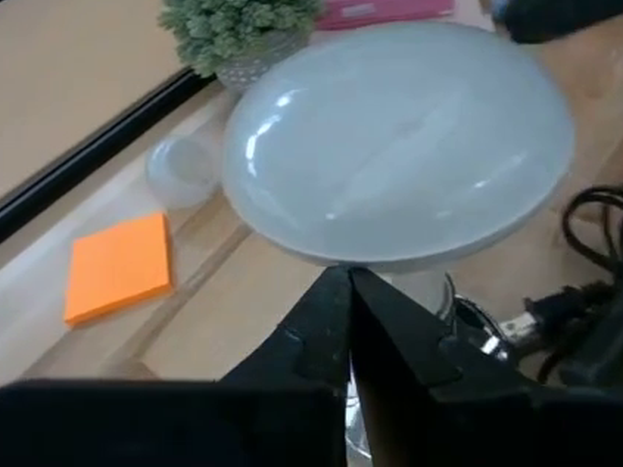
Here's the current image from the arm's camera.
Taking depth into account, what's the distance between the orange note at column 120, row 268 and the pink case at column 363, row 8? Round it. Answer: I'd say 36 centimetres.
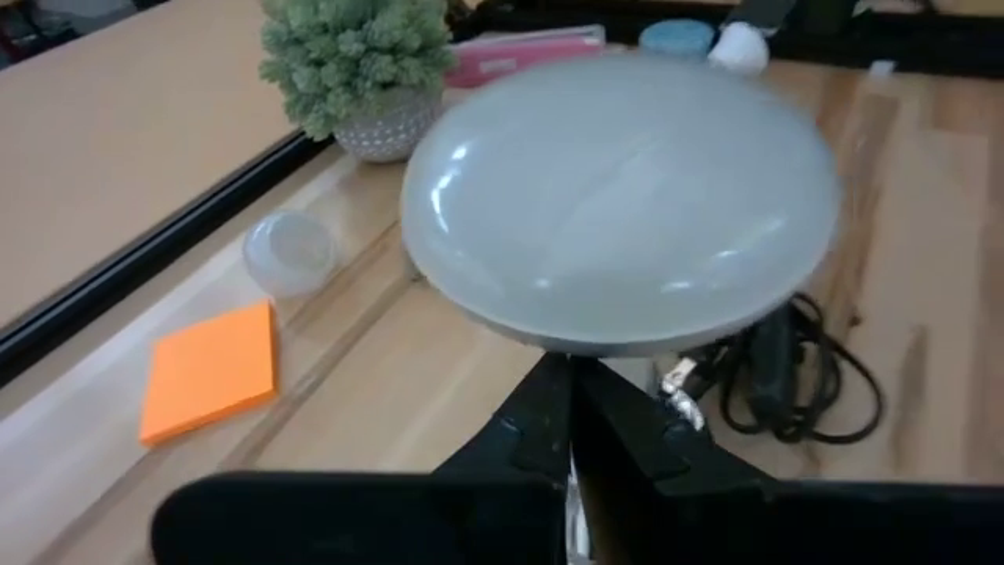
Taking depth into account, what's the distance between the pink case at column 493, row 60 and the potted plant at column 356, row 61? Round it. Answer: I'd say 16 centimetres.
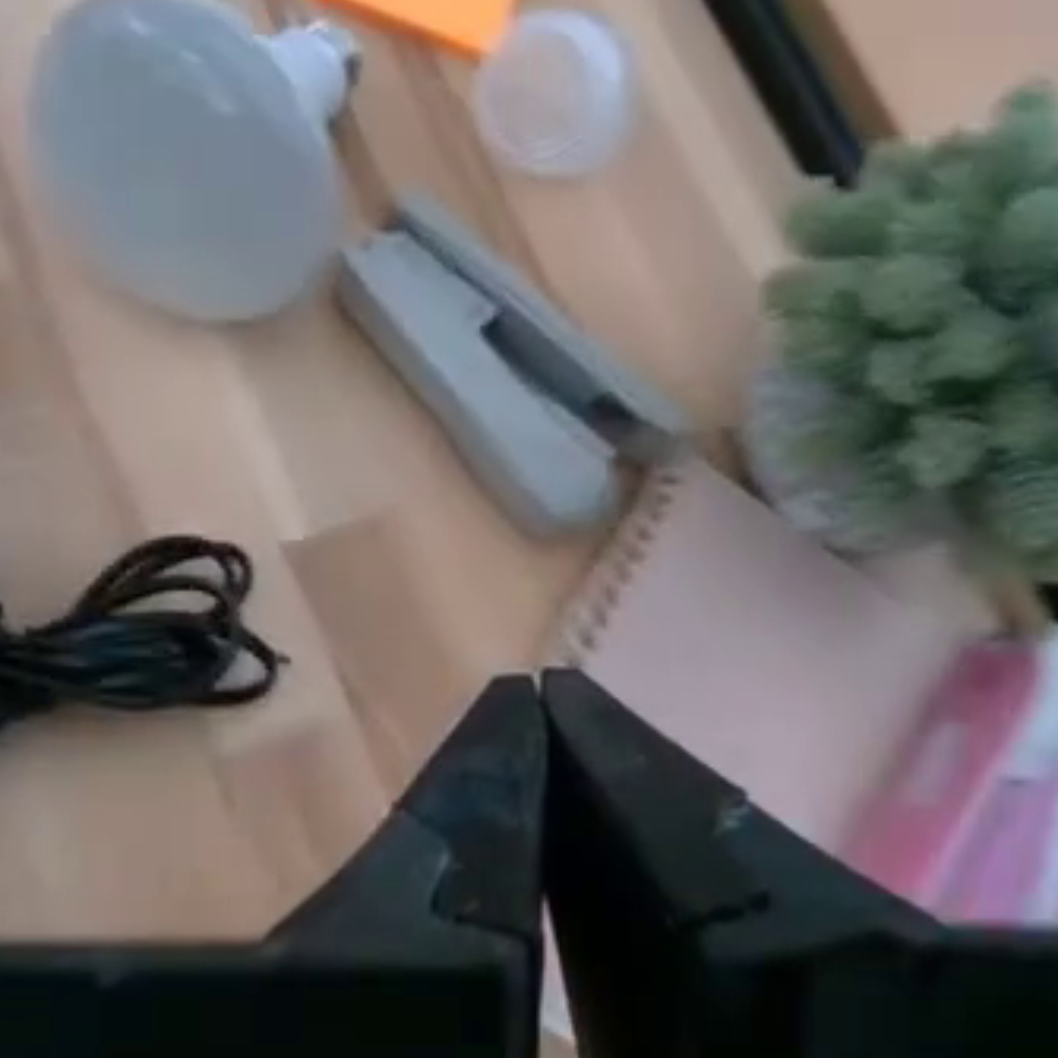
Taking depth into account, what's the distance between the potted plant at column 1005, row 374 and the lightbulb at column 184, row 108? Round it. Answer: I'd say 23 centimetres.
